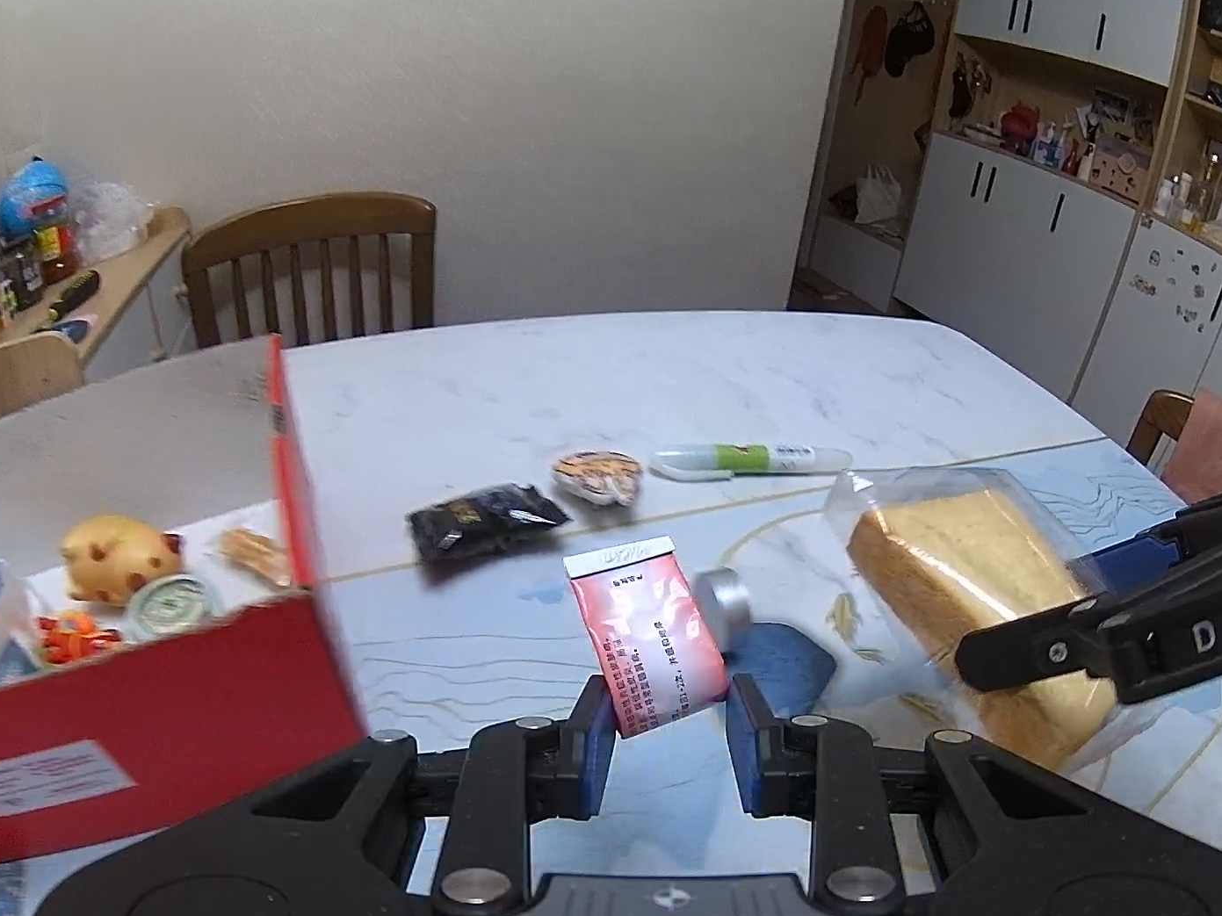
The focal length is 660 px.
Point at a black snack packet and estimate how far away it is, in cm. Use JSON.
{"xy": [483, 522], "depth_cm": 33.1}
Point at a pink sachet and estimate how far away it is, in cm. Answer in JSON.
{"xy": [664, 668], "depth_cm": 14.8}
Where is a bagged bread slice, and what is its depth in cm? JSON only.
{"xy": [957, 565], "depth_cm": 19.7}
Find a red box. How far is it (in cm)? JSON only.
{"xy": [225, 708], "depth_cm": 17.7}
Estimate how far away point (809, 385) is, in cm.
55.7
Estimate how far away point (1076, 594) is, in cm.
19.7
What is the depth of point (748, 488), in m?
0.425
